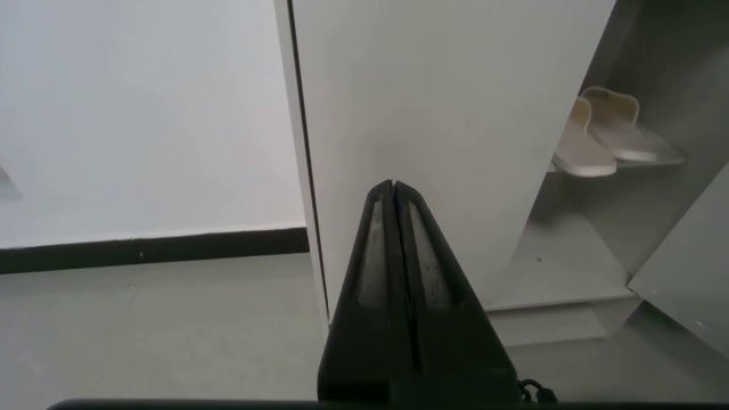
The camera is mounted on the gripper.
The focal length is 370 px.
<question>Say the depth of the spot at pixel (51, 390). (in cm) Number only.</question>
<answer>68.7</answer>
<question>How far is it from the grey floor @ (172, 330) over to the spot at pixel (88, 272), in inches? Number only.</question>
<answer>11.4</answer>
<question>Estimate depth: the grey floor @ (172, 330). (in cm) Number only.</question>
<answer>76.4</answer>
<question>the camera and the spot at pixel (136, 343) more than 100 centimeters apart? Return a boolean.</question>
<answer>false</answer>
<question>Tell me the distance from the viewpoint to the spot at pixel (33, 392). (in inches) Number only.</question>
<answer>27.0</answer>
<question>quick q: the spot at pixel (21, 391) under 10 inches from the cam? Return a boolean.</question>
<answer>false</answer>
